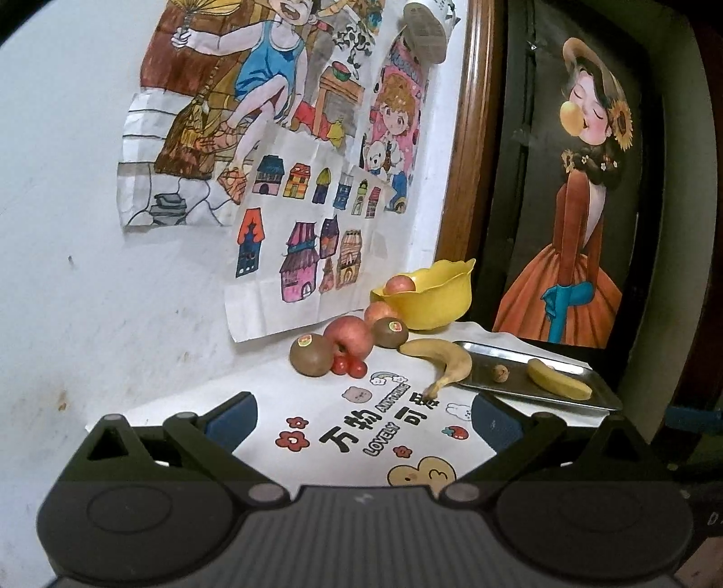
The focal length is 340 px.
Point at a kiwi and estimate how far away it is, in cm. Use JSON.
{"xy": [312, 352], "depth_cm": 42.1}
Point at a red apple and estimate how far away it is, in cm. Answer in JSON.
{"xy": [352, 338], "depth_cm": 45.9}
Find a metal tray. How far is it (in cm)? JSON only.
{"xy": [485, 356], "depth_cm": 61.0}
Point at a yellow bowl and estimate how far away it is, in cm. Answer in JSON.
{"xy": [443, 296], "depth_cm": 61.5}
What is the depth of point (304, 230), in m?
0.454
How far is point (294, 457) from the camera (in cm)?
27.4
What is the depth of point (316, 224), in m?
0.472
